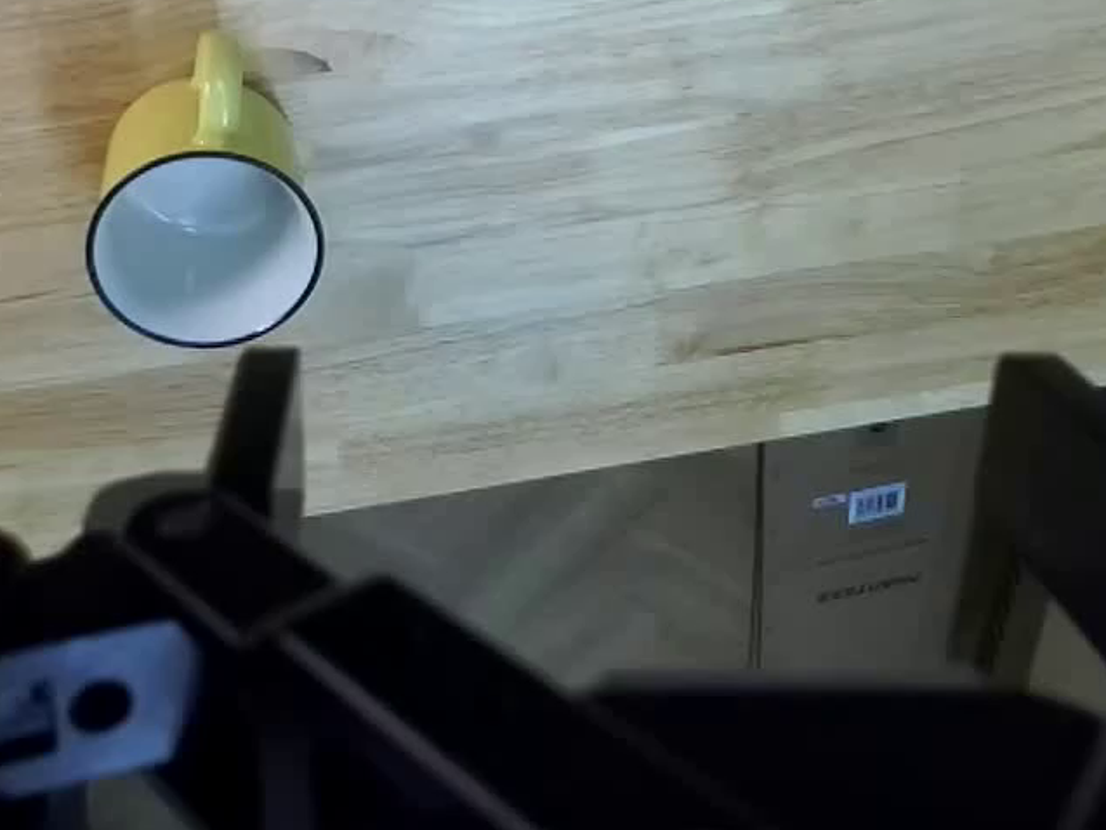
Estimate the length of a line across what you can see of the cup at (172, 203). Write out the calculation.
Actual span ≈ 8.9 cm
Edges: (88, 228), (297, 167)
Apparent span = √((297 - 88)² + (228 - 167)²) = 218 px
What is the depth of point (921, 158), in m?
0.658
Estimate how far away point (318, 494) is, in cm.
71.9
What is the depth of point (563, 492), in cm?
171.3
